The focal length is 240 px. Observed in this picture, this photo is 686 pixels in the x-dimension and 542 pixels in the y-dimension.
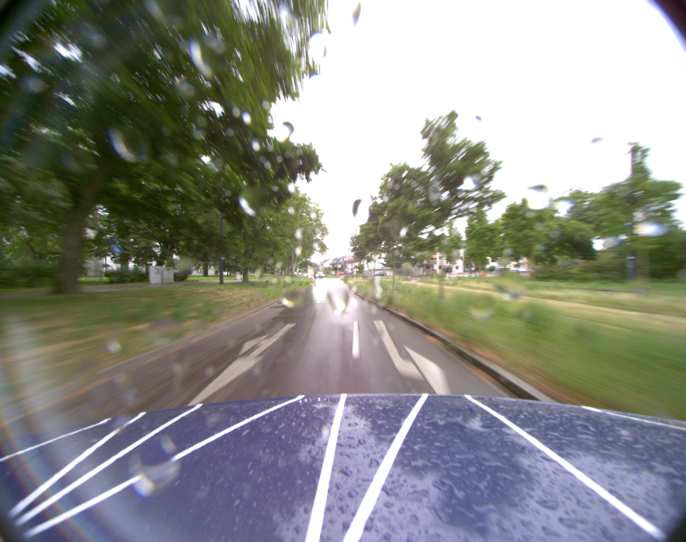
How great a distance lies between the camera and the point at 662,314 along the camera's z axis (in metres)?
8.37

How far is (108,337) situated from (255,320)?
4090 millimetres

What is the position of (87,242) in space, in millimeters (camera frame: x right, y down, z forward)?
(-8829, -1071, 8276)

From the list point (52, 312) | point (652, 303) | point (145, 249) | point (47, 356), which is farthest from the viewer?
point (145, 249)

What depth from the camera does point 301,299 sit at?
1488 centimetres

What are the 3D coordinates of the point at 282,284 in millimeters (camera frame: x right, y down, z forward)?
(-6372, 1121, 24728)

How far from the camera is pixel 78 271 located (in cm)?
819

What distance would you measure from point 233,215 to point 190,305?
5.14 metres

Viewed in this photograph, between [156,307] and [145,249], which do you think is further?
[145,249]

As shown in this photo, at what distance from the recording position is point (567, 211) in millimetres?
26069

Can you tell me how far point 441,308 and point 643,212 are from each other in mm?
11070

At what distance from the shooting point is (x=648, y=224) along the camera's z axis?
33.6ft

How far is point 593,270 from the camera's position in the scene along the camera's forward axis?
24.1m

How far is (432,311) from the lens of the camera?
23.5 feet

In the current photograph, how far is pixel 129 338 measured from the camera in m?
5.55

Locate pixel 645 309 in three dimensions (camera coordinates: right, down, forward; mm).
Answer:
(11466, 1366, 9170)

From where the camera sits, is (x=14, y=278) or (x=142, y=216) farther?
(x=14, y=278)

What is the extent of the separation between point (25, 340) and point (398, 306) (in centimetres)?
987

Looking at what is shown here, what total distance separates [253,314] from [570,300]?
589 inches

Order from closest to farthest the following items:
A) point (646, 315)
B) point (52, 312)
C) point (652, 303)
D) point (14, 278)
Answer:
point (52, 312)
point (646, 315)
point (652, 303)
point (14, 278)

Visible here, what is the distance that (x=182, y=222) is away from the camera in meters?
11.4

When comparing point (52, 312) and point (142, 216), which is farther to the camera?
point (142, 216)

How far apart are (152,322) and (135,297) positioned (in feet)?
15.6
